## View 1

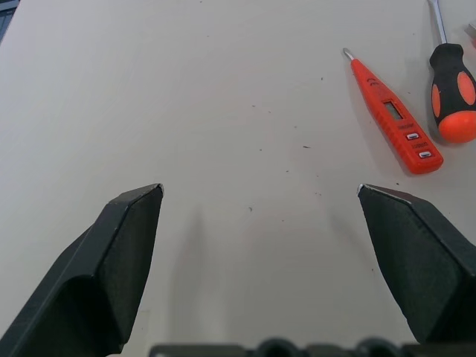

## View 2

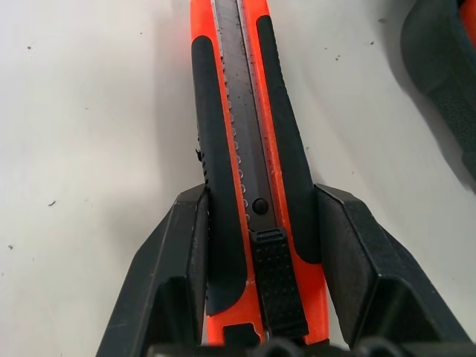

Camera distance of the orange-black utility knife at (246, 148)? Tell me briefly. Roughly 9.2 centimetres.
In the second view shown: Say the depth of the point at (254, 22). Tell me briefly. About 10.0 centimetres.
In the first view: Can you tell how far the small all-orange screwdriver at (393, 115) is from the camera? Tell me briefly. It's roughly 17.2 centimetres from the lens.
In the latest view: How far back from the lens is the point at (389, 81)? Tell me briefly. The camera is 11.9 centimetres from the point at (389, 81).
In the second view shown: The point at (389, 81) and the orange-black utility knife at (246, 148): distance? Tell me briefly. Best guess: 7.2 centimetres.
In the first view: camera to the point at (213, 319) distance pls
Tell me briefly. It's about 13.4 centimetres away.
